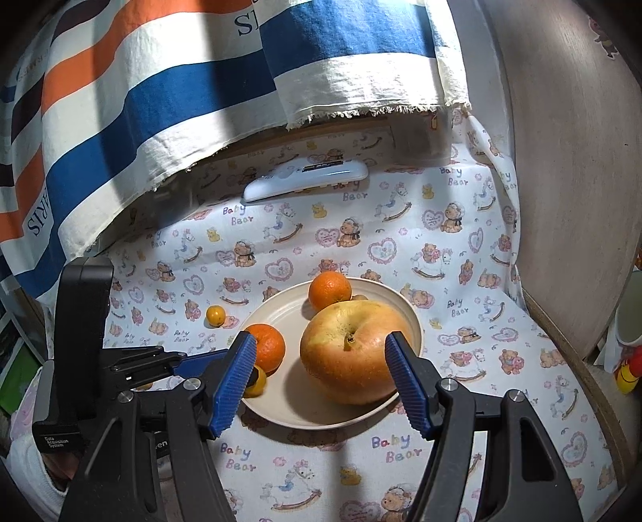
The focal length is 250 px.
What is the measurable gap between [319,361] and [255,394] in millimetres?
89

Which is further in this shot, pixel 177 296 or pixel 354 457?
pixel 177 296

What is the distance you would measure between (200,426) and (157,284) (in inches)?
13.42

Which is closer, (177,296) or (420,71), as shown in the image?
(420,71)

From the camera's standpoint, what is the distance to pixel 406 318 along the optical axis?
0.240 meters

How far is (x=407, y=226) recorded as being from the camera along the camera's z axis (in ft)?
0.929

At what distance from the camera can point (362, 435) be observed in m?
0.163

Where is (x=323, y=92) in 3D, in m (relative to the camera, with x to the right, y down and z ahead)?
(0.002, -0.144, 0.163)

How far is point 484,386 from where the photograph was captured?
0.175 metres

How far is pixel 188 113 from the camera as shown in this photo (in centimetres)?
18.0

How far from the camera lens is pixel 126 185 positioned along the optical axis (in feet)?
0.707

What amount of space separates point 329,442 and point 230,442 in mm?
89

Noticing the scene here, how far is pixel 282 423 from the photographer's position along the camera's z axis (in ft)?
0.522

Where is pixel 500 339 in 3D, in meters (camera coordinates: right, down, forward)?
(0.202, 0.077, 0.215)

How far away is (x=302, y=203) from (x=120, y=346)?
38.4 cm

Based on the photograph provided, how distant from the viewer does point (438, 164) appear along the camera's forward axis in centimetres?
25.4

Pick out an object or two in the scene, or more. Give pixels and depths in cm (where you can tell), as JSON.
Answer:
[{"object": "mug", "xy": [630, 313]}, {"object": "wooden panel", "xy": [569, 180]}, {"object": "apple", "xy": [353, 352], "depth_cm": 14.9}, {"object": "striped towel", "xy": [201, 80], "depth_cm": 17.9}]

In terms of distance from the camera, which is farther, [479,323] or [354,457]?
[479,323]
